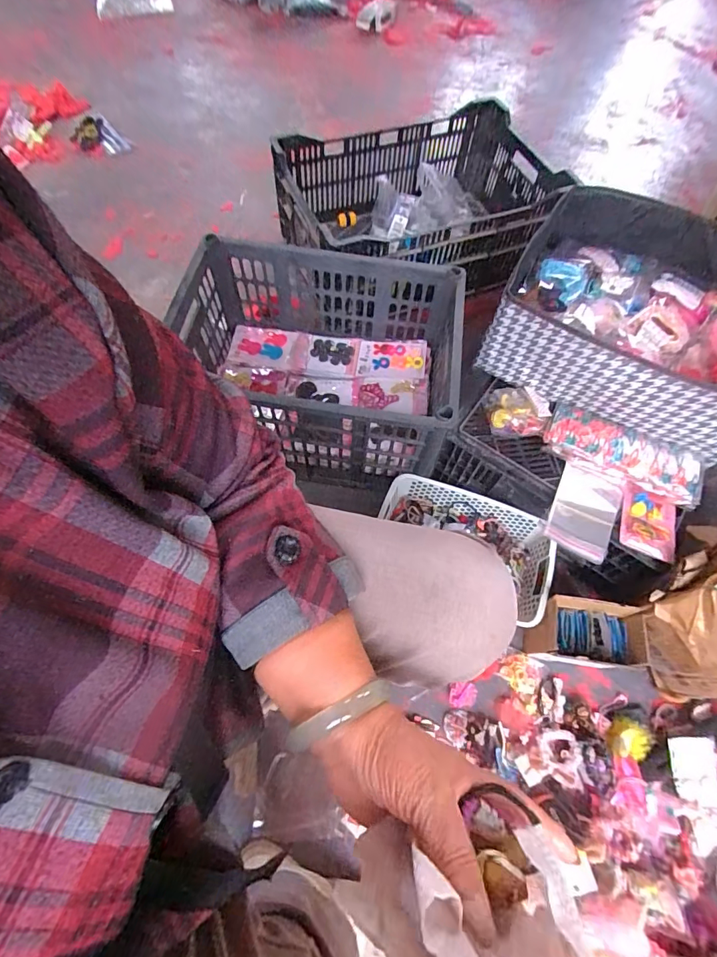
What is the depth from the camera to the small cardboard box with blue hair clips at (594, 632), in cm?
71.2
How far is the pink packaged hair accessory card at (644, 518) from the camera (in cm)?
66.3
